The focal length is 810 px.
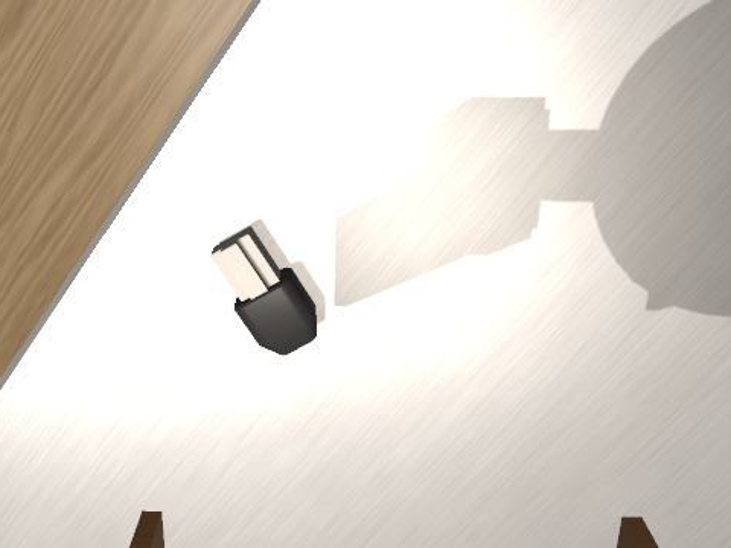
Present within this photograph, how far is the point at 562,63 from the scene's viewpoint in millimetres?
197

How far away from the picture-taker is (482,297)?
22.0 cm

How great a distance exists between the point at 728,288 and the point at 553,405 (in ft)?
0.187

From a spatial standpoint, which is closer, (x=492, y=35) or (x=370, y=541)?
(x=492, y=35)

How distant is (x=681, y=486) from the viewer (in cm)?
24.7

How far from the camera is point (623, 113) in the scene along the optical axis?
20.2cm

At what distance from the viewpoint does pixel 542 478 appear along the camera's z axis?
0.244 meters

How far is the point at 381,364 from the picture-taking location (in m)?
0.227

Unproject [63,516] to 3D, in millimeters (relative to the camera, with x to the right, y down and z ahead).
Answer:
(-93, 74, 243)

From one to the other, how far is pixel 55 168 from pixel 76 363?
0.738m

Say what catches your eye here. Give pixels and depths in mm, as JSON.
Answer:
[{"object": "plug", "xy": [265, 294], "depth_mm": 205}]

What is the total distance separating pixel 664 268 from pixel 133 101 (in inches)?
29.76

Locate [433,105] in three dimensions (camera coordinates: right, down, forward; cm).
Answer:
(1.7, -4.1, 20.0)

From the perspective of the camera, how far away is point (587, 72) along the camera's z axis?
19.8cm

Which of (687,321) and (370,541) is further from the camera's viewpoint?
(370,541)

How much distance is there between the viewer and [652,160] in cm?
20.7

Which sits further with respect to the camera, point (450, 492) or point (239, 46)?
point (450, 492)

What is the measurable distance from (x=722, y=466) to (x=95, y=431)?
186 millimetres
